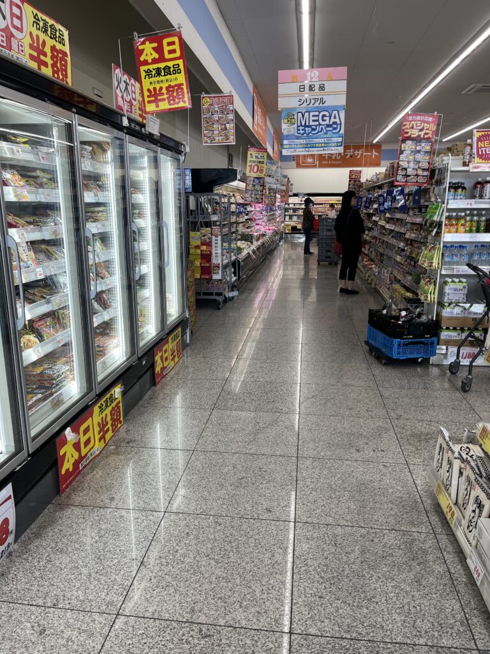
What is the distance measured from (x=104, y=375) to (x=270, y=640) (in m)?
2.13

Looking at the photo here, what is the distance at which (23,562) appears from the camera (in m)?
2.27

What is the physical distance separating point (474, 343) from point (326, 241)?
9.26 metres

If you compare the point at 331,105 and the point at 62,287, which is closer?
the point at 62,287

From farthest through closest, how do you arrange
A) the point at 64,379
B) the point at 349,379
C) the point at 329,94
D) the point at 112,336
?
1. the point at 329,94
2. the point at 349,379
3. the point at 112,336
4. the point at 64,379

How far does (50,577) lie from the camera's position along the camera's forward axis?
217 cm

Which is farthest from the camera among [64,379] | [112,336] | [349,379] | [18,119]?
[349,379]

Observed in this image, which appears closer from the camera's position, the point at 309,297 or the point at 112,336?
the point at 112,336

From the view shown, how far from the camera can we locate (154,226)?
446 cm

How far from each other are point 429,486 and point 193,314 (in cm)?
408

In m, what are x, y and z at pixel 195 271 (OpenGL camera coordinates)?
(-0.84, 0.94, -7.95)

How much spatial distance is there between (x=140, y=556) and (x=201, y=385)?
229 cm

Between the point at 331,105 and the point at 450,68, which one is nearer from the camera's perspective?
the point at 331,105

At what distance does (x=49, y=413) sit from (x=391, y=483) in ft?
7.02

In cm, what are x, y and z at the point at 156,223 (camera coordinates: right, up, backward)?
(-85, 100, -448)

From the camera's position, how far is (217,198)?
7.79m

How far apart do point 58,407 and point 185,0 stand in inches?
190

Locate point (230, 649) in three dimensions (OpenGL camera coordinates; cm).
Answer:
(-6, -125, -181)

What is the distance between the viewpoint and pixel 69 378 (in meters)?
3.05

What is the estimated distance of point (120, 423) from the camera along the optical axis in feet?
11.9

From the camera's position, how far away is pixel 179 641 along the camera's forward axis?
6.07ft

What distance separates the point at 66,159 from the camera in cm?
276

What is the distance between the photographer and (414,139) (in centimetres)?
613
